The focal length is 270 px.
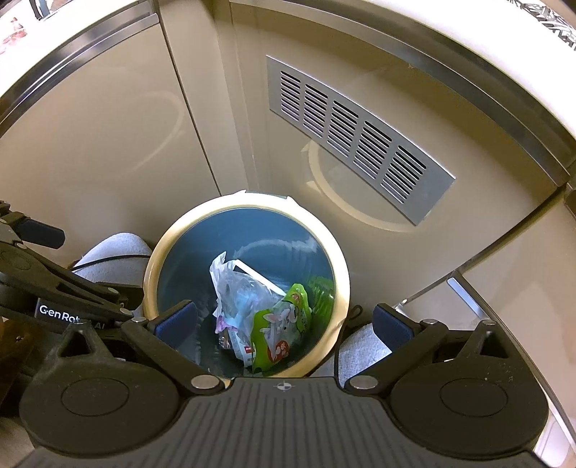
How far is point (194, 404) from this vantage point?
0.05 metres

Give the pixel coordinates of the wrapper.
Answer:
(284, 328)

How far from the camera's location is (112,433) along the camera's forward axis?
3.3 cm

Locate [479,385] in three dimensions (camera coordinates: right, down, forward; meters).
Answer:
(0.045, 0.034, 0.046)

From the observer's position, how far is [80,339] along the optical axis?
6.4 centimetres

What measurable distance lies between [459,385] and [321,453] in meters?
0.04

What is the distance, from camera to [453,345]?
0.244 feet

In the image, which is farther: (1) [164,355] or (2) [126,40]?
(2) [126,40]

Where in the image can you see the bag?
(233, 291)

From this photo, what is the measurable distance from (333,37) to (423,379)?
0.25 metres

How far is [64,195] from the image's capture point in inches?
9.74

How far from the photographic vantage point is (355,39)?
168 mm

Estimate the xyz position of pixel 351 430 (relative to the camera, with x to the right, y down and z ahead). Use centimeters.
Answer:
(1.2, 3.6, 4.1)

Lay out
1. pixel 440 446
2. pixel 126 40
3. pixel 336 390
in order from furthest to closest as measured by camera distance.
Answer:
pixel 126 40 → pixel 336 390 → pixel 440 446

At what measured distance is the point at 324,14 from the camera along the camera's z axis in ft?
0.53

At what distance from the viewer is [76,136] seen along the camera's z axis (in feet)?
0.75

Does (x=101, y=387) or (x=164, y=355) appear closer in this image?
(x=101, y=387)

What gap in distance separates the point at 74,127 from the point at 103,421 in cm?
33.6

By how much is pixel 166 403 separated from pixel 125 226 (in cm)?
42.0
